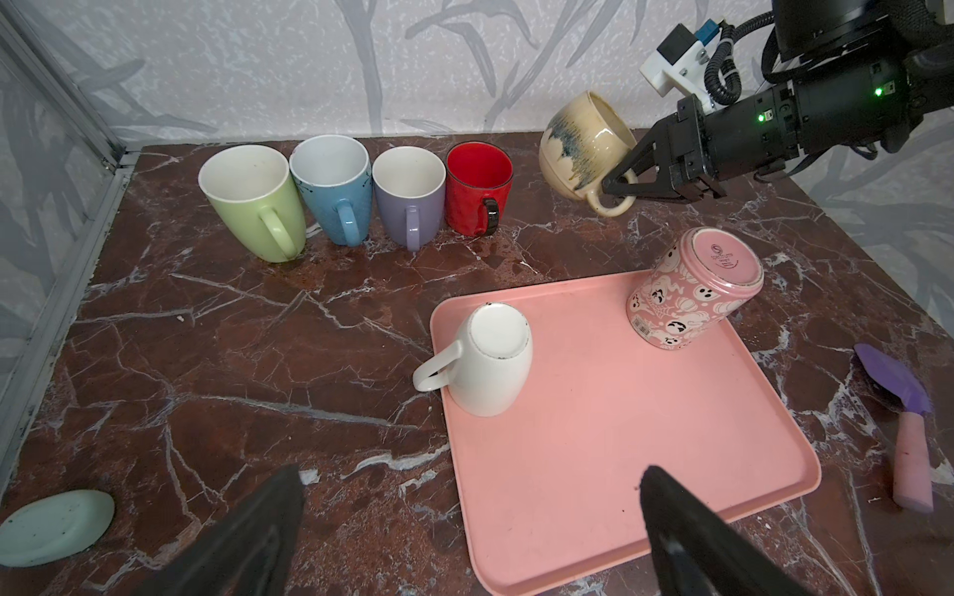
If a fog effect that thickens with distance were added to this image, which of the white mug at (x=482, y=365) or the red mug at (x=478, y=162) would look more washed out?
the red mug

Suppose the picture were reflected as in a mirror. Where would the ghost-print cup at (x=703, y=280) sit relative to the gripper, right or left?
left

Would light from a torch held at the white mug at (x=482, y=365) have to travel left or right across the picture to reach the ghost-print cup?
right

